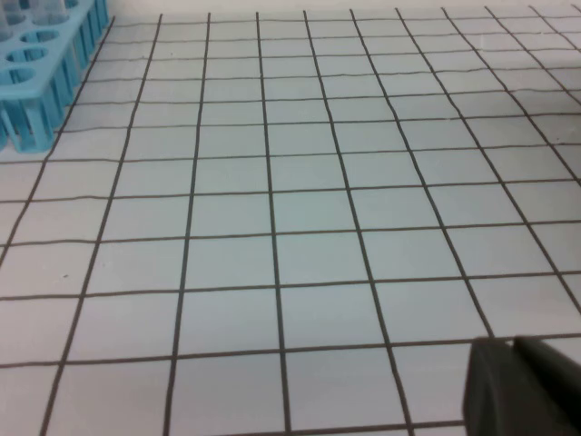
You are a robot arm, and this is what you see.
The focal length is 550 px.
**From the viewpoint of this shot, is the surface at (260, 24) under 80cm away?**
yes

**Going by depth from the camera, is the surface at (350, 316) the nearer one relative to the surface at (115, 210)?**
yes

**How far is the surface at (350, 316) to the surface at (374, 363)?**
~2.6cm

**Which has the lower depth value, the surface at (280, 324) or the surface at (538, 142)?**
the surface at (280, 324)

